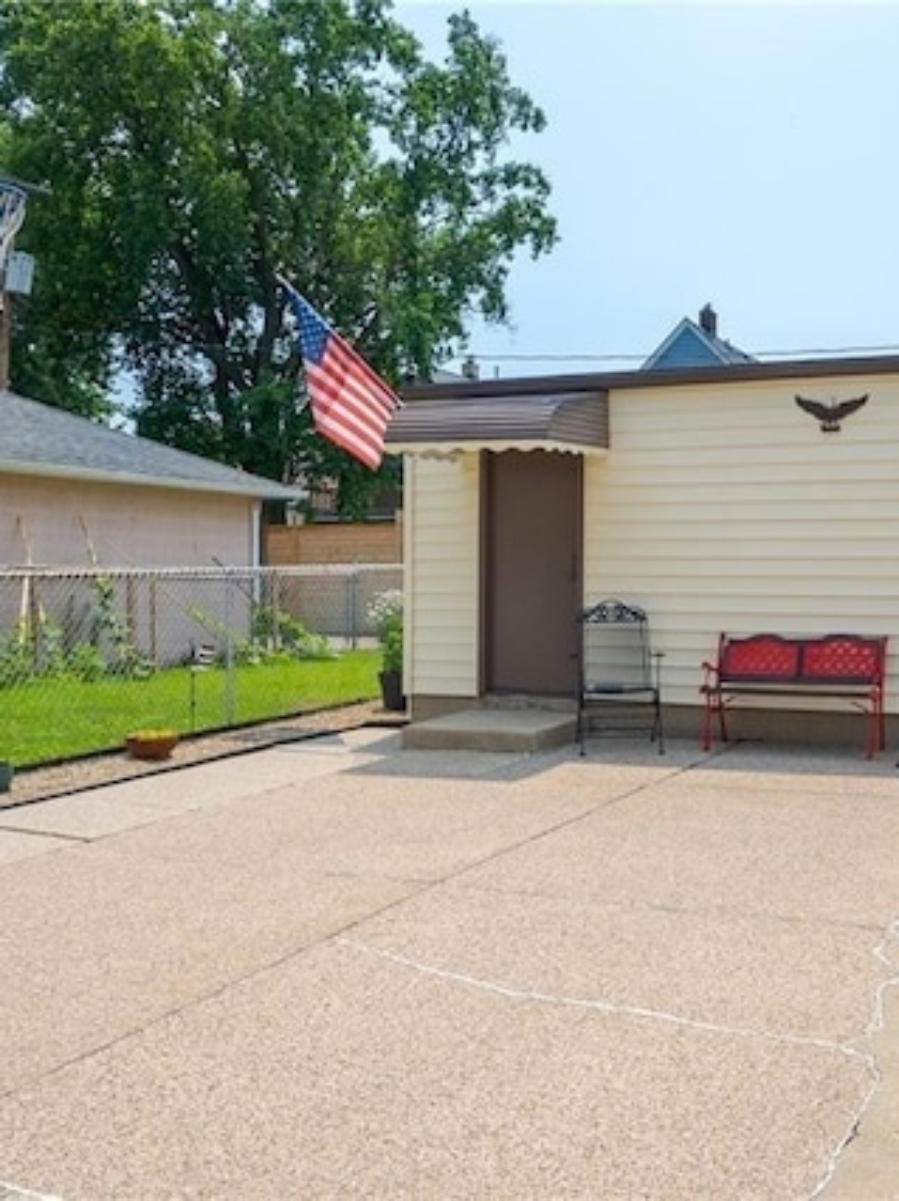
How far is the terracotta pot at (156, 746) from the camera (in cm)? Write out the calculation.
Edges: (125, 743), (179, 743)
True size ~ 37.8 cm
Apparent size = 179 - 125 = 54 px
Focal length ~ 1240 px
Distance = focal length * true size / apparent size = 1240 * 37.8 / 54 = 868.0 cm
